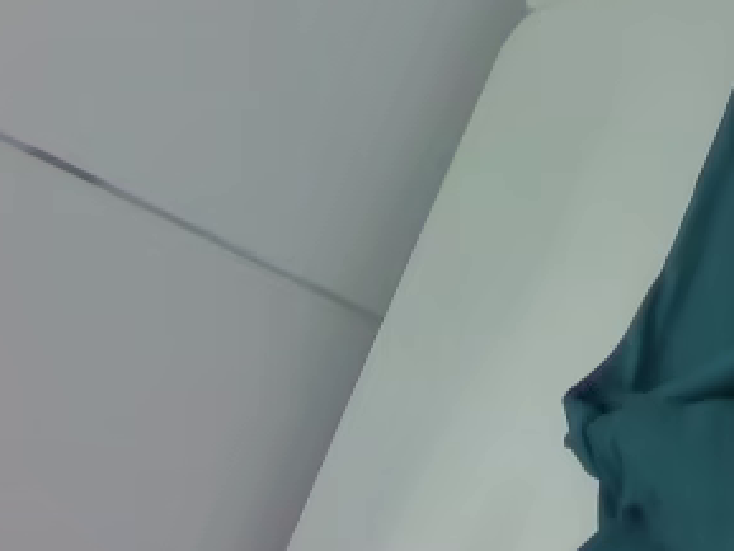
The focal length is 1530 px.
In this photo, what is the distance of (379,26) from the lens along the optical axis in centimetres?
99.6

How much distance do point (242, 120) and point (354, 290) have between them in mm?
130

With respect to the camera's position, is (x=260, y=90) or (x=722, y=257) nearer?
(x=722, y=257)

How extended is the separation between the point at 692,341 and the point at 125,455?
0.47 meters

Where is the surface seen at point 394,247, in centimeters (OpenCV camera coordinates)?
(1.8, -1.8, 100.2)

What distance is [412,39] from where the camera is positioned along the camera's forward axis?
3.291ft

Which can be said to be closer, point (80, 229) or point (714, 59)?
point (714, 59)

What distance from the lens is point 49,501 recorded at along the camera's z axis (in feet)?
3.08

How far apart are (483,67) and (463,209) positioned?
0.14 metres

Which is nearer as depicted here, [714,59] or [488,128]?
[714,59]

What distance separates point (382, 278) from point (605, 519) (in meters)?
0.47

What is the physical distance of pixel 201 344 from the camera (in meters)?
0.97

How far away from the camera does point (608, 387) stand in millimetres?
599

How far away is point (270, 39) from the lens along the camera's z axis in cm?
97.4

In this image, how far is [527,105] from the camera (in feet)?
2.92

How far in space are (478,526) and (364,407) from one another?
233 millimetres

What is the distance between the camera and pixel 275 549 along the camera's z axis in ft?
3.21

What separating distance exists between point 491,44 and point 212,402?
0.30 meters

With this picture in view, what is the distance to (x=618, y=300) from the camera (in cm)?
66.6

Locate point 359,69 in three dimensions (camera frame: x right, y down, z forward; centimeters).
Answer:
(-0.5, -13.3, 99.3)

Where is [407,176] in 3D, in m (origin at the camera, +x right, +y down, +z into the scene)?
(0.026, -0.065, 1.004)
